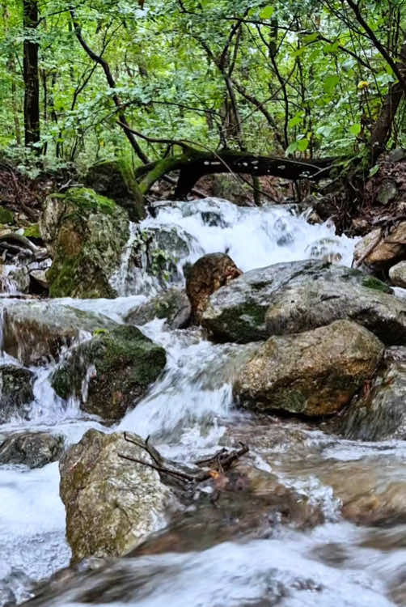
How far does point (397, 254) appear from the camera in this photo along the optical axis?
6.53m

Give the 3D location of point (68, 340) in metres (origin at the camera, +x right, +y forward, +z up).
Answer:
(-1.48, 5.33, -0.41)

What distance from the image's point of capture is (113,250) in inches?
311

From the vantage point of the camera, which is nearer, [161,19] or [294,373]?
[294,373]

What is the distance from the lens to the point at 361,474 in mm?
2783

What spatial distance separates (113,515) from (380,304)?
3.34 metres

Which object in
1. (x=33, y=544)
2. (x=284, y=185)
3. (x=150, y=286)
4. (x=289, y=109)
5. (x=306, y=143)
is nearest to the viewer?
(x=33, y=544)

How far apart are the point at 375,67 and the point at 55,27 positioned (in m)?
7.76

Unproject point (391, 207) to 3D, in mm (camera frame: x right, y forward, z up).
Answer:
(2930, 7512, 1487)

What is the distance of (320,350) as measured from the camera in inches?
154

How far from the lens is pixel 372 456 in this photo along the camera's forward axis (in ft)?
10.4

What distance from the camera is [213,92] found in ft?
33.4

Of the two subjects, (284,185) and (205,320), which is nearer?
(205,320)

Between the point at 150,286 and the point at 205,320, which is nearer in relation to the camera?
the point at 205,320

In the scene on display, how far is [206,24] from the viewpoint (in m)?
8.77

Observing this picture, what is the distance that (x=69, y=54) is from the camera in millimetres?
12180

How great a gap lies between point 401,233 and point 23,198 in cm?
862

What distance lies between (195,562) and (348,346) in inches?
91.0

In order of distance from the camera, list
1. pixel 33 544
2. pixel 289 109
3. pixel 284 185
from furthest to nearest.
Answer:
pixel 284 185, pixel 289 109, pixel 33 544

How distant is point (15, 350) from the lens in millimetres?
5406

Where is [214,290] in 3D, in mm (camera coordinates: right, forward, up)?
(160, 6609, 182)

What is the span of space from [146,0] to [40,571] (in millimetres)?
9253

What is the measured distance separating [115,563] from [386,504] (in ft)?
4.34
